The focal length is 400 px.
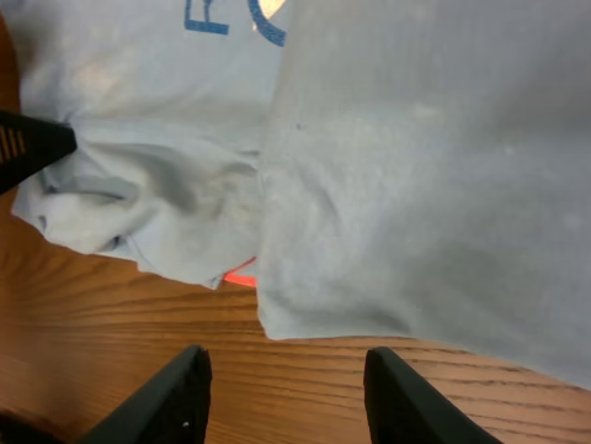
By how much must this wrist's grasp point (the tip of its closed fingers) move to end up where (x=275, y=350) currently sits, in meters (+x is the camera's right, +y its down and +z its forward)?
(-0.011, 0.049, 0.165)

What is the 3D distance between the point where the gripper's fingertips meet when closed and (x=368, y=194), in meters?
0.112

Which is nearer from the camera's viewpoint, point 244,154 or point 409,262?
point 409,262

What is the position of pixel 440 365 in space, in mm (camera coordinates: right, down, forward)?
(77, 76, 214)

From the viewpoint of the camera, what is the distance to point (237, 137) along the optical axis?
23.8cm

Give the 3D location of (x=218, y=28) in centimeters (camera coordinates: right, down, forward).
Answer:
(-4.4, -11.1, 22.8)

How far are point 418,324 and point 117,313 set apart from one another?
0.241 m

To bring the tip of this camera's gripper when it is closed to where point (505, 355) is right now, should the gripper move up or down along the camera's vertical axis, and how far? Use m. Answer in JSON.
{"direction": "down", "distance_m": 0.030}

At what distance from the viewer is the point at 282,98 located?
0.203m

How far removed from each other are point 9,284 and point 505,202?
438mm

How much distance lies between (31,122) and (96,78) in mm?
53

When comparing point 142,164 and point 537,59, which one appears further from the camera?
point 142,164

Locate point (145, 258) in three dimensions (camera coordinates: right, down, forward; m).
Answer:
(-0.100, 0.024, 0.265)

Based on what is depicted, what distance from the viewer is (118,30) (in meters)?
0.260

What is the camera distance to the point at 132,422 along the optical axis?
58 mm

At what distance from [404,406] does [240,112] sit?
198mm

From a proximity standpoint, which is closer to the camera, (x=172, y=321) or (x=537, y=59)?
(x=537, y=59)

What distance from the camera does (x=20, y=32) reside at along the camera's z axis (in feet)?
0.991

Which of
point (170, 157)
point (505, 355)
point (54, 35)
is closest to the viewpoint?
point (505, 355)

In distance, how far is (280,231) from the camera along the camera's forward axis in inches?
8.13

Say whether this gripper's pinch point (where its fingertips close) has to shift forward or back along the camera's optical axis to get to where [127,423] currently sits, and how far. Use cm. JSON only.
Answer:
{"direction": "back", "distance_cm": 3.7}

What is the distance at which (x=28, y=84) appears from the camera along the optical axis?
0.311m

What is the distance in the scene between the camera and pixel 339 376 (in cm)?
24.3

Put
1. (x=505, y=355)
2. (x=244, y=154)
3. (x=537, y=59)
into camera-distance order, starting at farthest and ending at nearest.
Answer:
(x=244, y=154), (x=505, y=355), (x=537, y=59)

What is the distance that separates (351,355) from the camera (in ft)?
0.774

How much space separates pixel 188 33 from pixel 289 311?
6.84 inches

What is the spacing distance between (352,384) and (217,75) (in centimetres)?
20.1
